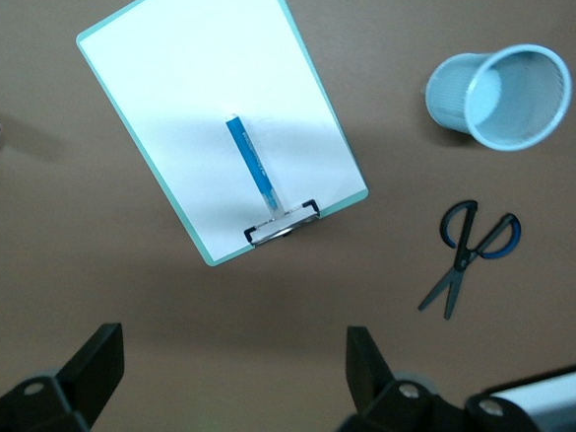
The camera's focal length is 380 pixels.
Prompt: camera image wise should i go up or down to be aiming at the marker at pixel [253, 164]
Response: Up

Prompt: How far must you still advance to be level with the marker at pixel [253, 164]? Roughly is fine.
Response: 0.28 m

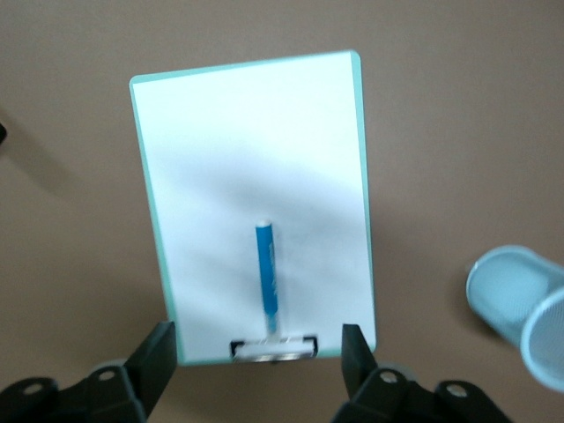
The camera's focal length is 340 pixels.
Prompt: How far must you still advance to be level with the marker at pixel [267, 278]? Roughly is fine.
Response: 0.18 m

